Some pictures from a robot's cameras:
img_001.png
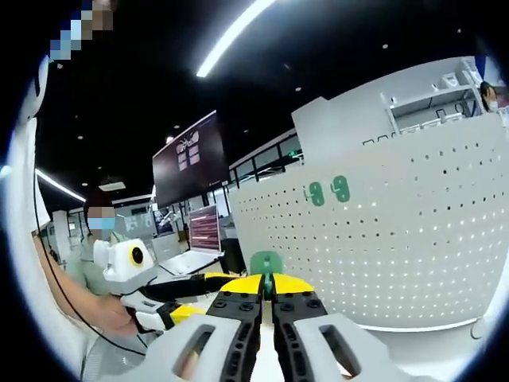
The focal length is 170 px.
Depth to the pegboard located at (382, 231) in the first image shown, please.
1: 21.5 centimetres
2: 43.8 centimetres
1
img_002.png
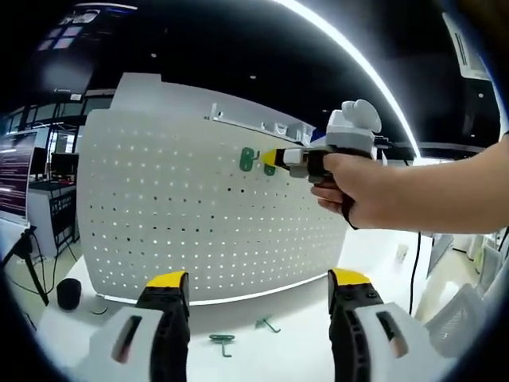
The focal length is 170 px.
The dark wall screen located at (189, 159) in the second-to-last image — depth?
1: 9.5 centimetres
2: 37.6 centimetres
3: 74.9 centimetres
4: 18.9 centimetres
3
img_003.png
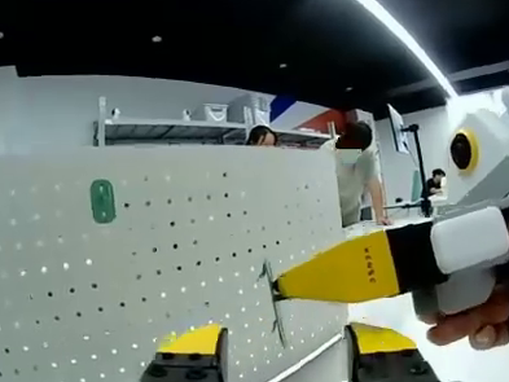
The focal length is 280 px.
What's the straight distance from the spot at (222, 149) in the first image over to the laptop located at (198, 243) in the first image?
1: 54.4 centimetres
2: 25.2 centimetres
1
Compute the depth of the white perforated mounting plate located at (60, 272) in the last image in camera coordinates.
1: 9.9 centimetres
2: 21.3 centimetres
2
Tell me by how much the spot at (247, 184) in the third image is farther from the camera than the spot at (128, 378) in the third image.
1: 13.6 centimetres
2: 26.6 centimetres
1
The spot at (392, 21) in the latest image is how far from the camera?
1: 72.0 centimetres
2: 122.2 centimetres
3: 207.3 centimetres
3
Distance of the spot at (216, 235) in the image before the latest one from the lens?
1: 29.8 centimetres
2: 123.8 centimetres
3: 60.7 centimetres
1
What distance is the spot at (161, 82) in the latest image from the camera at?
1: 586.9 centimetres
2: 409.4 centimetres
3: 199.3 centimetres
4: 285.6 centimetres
4
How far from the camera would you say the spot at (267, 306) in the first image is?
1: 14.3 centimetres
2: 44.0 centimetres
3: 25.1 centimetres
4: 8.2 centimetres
2
